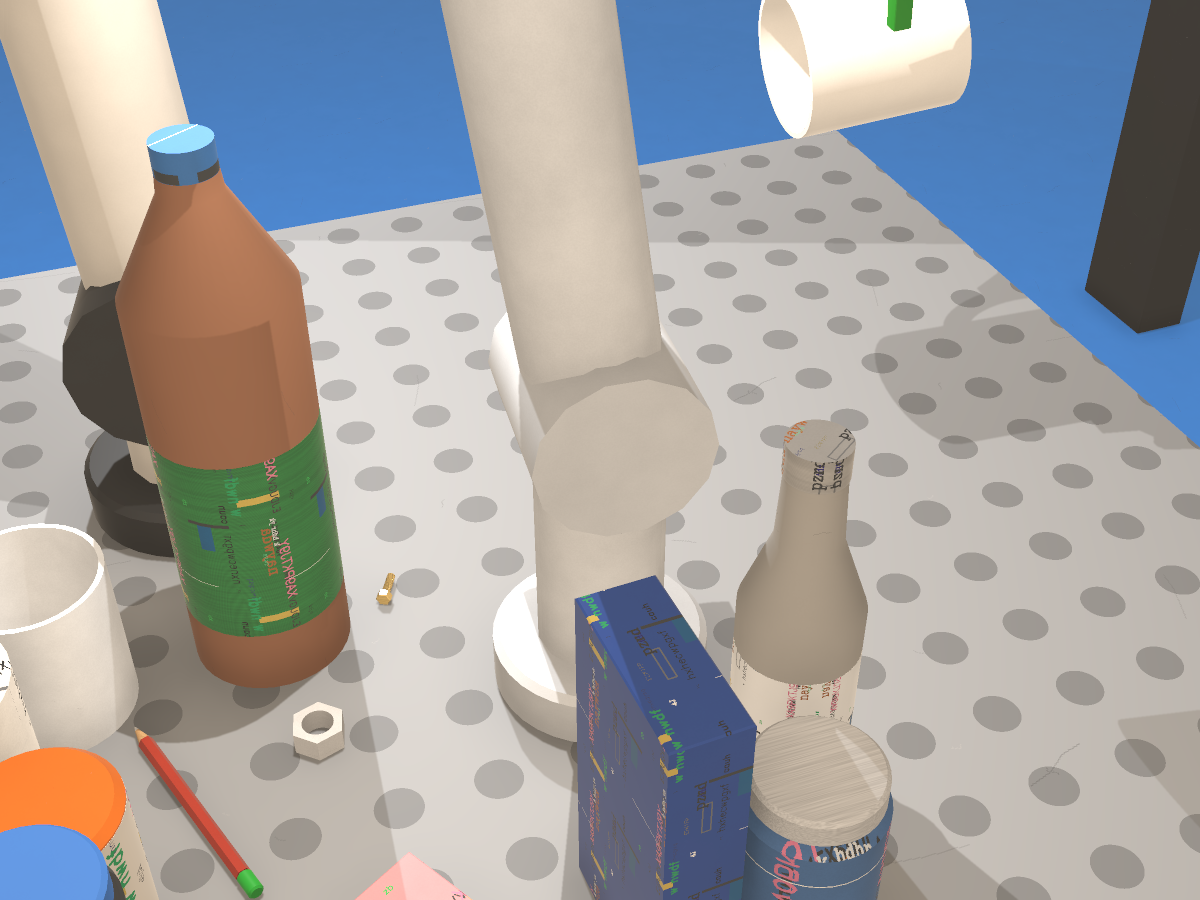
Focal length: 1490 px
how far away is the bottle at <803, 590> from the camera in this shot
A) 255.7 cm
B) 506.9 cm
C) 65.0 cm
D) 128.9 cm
C) 65.0 cm
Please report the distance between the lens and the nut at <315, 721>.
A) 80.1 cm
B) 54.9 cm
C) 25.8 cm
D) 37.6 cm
A) 80.1 cm
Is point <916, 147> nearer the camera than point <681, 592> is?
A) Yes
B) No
B) No
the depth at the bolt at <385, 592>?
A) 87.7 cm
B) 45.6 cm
A) 87.7 cm
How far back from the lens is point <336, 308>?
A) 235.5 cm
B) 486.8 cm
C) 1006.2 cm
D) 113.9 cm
D) 113.9 cm
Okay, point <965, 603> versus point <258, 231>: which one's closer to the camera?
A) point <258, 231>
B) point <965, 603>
A) point <258, 231>
